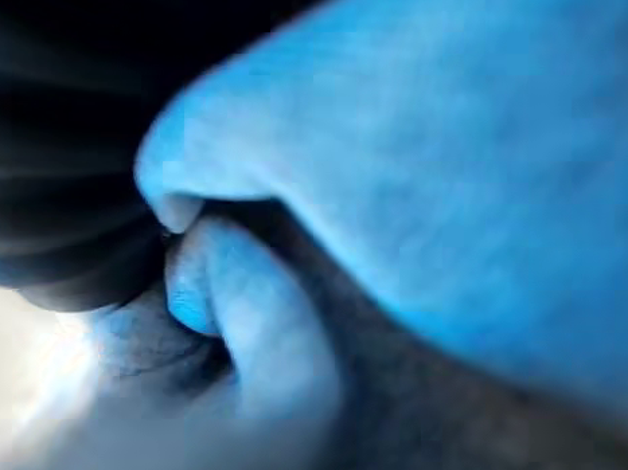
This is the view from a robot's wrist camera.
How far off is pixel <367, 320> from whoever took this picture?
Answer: 6.3 centimetres
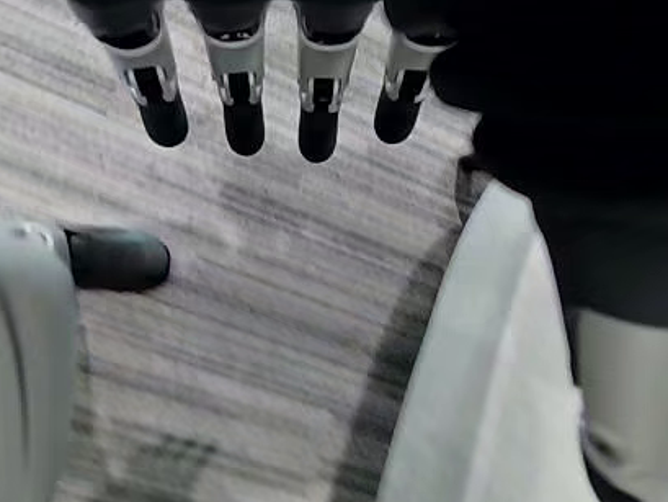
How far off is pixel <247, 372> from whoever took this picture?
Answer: 55.7 centimetres
